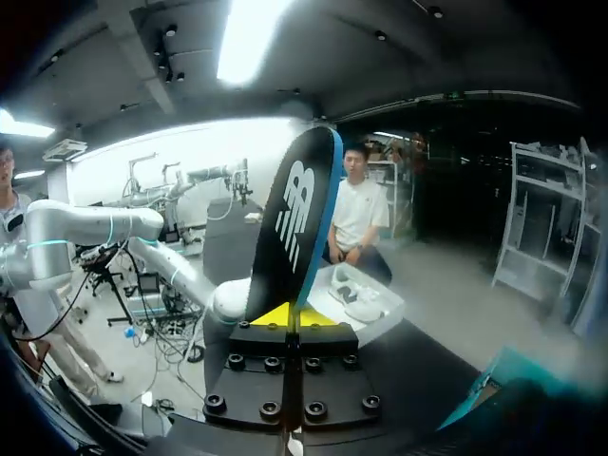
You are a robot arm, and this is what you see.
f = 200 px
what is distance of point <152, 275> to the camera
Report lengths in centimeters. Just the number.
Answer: 154.8
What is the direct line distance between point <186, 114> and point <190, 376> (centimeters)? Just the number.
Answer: 481.2
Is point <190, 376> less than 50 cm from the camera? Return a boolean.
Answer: false
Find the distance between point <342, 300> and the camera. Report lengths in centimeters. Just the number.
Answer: 74.5
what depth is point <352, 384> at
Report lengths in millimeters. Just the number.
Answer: 54
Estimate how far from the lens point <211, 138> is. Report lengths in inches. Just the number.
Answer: 155.1
